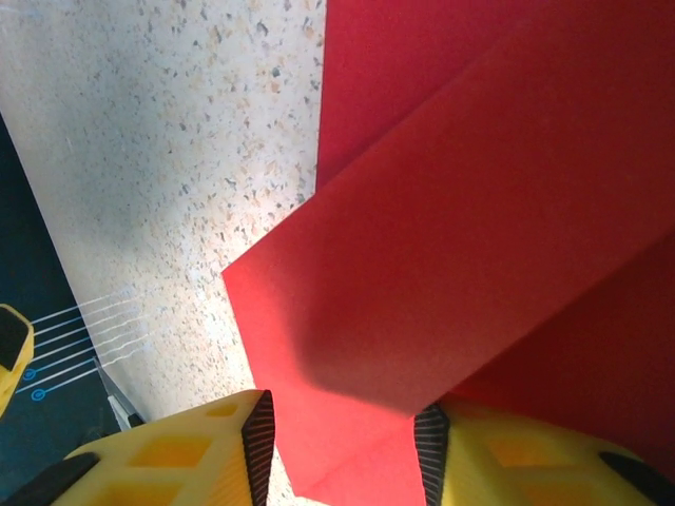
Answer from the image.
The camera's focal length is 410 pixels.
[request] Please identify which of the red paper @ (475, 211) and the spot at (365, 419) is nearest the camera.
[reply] The red paper @ (475, 211).
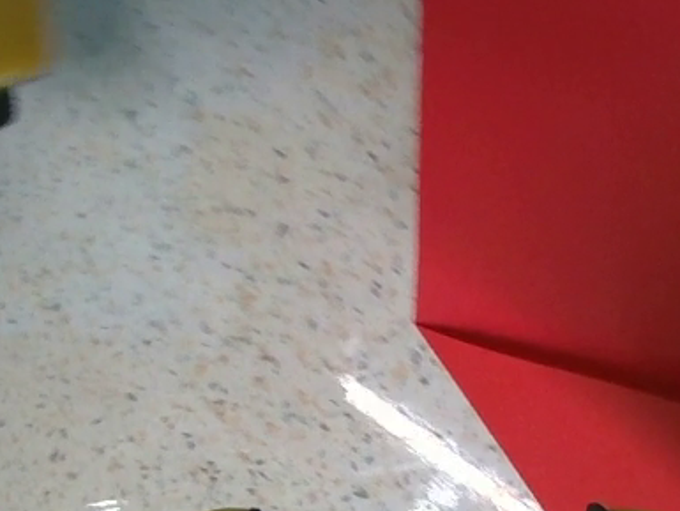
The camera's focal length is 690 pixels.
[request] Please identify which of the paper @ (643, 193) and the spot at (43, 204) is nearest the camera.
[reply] The paper @ (643, 193).
